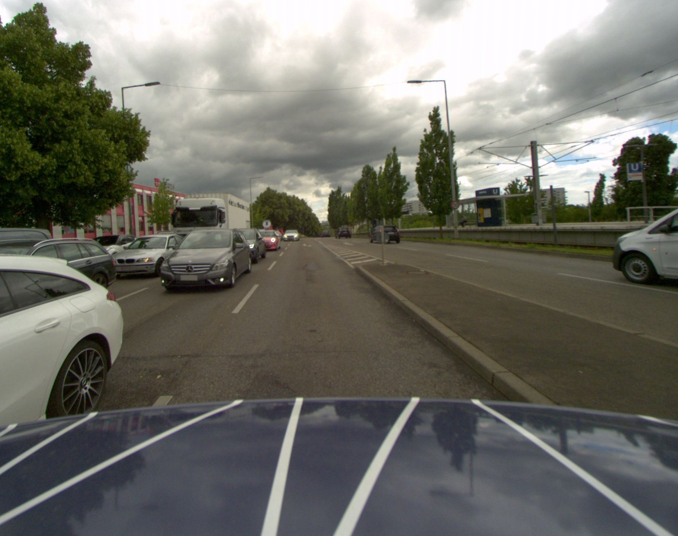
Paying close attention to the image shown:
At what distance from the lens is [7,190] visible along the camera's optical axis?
36.7ft

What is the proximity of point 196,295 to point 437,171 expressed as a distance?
72.0ft

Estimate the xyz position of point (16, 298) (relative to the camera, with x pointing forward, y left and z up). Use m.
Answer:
(2.27, 2.33, -0.23)

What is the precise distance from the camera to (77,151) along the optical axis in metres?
12.7

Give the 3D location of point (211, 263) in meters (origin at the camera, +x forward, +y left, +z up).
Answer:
(8.04, 3.09, 0.10)

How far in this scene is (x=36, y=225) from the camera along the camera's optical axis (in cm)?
1481

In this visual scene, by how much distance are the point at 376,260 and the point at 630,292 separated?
346 inches

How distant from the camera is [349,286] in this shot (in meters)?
9.31

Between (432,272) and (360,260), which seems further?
(360,260)

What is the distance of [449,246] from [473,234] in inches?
494

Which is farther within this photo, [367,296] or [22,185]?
[22,185]

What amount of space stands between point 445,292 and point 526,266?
631cm

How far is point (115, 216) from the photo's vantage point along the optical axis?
35.6 m

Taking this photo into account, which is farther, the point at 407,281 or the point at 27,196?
the point at 27,196

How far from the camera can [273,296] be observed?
8.18 metres

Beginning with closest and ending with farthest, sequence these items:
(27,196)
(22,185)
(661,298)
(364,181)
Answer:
(661,298) < (22,185) < (27,196) < (364,181)

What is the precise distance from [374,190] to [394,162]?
22.0 feet

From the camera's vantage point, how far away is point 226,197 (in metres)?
19.2

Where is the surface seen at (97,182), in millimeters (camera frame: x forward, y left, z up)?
(13853, 10785, 3742)

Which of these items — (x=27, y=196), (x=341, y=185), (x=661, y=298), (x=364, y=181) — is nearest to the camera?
(x=661, y=298)

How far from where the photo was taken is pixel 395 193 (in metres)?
36.5

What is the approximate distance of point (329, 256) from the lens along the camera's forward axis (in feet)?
58.9

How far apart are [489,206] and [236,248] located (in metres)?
29.4
